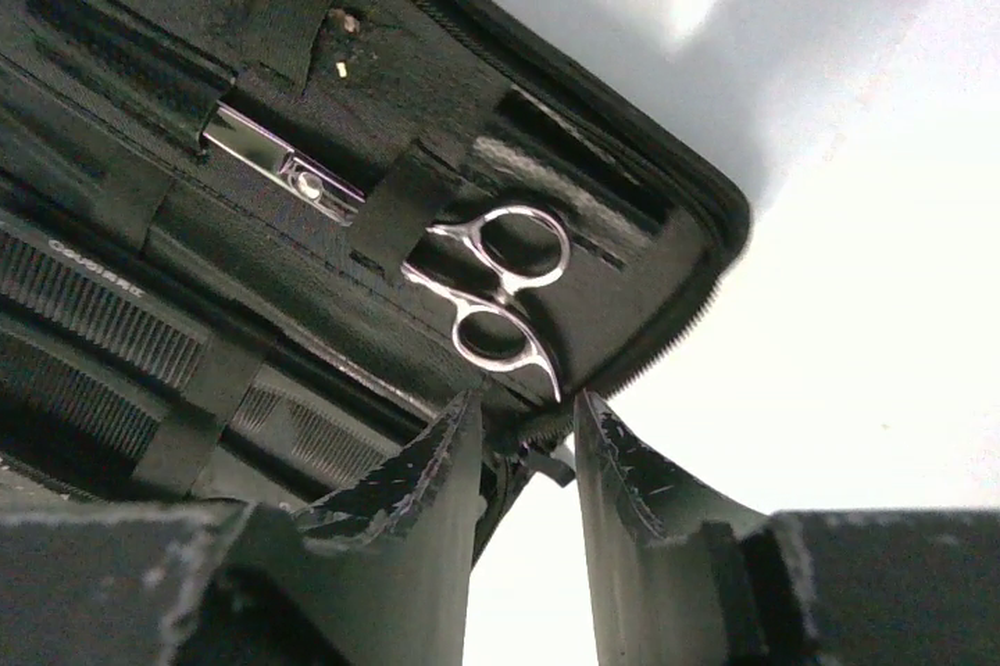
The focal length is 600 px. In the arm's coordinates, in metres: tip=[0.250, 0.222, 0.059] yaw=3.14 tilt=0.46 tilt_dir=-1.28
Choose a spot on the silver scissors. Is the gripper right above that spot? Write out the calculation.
Silver scissors: pixel (470, 304)
Going straight down, the gripper lands at: (547, 336)
Error right in the picture ~ -0.024 m
Error up in the picture ~ 0.008 m
Picture right, in the arm's axes = (cos(yaw), sin(yaw)) = (cos(3.14), sin(3.14)) = (-1.000, 0.002)
Picture up, in the arm's axes = (-sin(yaw), cos(yaw)) = (-0.002, -1.000)
Move = error right * picture right + error up * picture up = -0.024 * (-1.000, 0.002) + 0.008 * (-0.002, -1.000) = (0.024, -0.008) m
Goal = tip + move = (0.250, 0.222) + (0.024, -0.008) = (0.274, 0.214) m
Length of the move = sqrt(0.024**2 + (-0.008)**2) = 0.025 m
Lined up (within 0.02 m)? 0.025 >= 0.02, so no
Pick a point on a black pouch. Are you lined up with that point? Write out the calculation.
Black pouch: pixel (220, 158)
Going straight down, the gripper lands at: (547, 336)
Error right in the picture ~ -0.097 m
Error up in the picture ~ 0.051 m
Picture right, in the arm's axes = (cos(yaw), sin(yaw)) = (cos(3.14), sin(3.14)) = (-1.000, 0.002)
Picture up, in the arm's axes = (-sin(yaw), cos(yaw)) = (-0.002, -1.000)
Move = error right * picture right + error up * picture up = -0.097 * (-1.000, 0.002) + 0.051 * (-0.002, -1.000) = (0.097, -0.051) m
Goal = tip + move = (0.250, 0.222) + (0.097, -0.051) = (0.347, 0.171) m
Length of the move = sqrt(0.097**2 + (-0.051)**2) = 0.110 m
Lined up (within 0.02 m)? 0.110 >= 0.02, so no
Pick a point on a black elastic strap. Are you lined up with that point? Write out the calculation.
Black elastic strap: pixel (184, 444)
Going straight down, the gripper lands at: (547, 336)
Error right in the picture ~ -0.144 m
Error up in the picture ~ -0.060 m
Picture right, in the arm's axes = (cos(yaw), sin(yaw)) = (cos(3.14), sin(3.14)) = (-1.000, 0.002)
Picture up, in the arm's axes = (-sin(yaw), cos(yaw)) = (-0.002, -1.000)
Move = error right * picture right + error up * picture up = -0.144 * (-1.000, 0.002) + (-0.060) * (-0.002, -1.000) = (0.144, 0.060) m
Goal = tip + move = (0.250, 0.222) + (0.144, 0.060) = (0.394, 0.282) m
Length of the move = sqrt(0.144**2 + 0.060**2) = 0.156 m
Lined up (within 0.02 m)? 0.156 >= 0.02, so no
